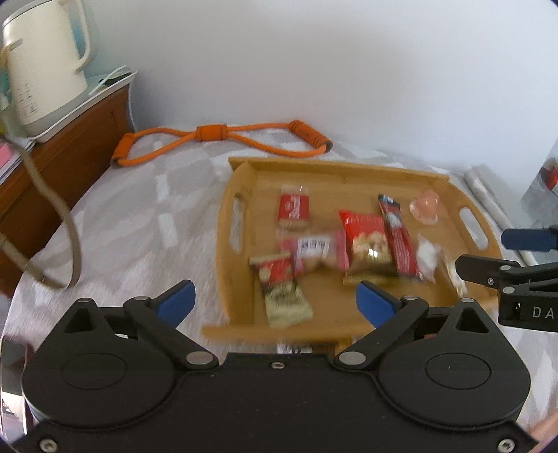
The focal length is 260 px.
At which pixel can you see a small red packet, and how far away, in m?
[295, 209], 0.314 m

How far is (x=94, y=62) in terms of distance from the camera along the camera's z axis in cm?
45.7

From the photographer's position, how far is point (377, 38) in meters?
0.36

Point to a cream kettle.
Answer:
[41,66]

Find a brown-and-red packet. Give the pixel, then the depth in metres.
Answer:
(282,289), 0.235 metres

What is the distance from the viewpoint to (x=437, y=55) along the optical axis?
345 mm

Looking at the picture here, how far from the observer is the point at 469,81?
1.167 ft

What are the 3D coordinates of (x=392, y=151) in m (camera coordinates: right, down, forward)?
(0.249, -0.151, 0.517)

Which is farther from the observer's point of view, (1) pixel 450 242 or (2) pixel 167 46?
(2) pixel 167 46

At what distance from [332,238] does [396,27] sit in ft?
1.31

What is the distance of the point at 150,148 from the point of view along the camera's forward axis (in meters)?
0.46

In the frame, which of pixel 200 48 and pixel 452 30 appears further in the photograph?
pixel 200 48

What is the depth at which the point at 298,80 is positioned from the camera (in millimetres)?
456

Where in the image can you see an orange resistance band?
[223, 137]

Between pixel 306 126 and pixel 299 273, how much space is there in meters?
0.34

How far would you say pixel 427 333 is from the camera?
8.0cm

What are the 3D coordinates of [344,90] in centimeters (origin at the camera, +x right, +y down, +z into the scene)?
(12.8, -25.4, 45.1)

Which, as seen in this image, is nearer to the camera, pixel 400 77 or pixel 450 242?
pixel 450 242

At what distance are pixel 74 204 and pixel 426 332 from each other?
1.743 ft

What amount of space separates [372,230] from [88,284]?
0.33m

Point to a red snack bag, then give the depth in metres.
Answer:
(368, 240), 0.249 metres

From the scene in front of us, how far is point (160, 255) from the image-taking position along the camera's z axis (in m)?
0.28
